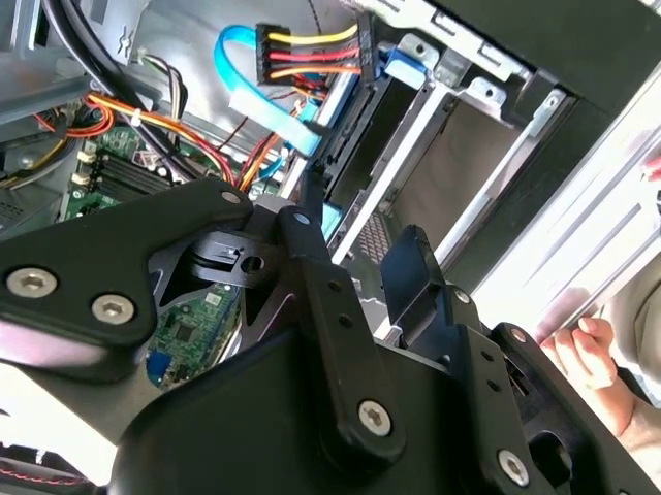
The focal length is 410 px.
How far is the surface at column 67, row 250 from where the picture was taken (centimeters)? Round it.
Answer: Approx. 7 centimeters
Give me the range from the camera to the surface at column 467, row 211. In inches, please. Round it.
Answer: Approx. 8 inches
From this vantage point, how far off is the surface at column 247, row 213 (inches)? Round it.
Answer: Approx. 4 inches
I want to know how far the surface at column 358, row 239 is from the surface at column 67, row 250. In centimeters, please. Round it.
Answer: Approx. 22 centimeters
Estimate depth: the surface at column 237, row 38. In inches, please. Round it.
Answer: Approx. 7 inches
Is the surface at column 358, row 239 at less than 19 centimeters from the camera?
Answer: No
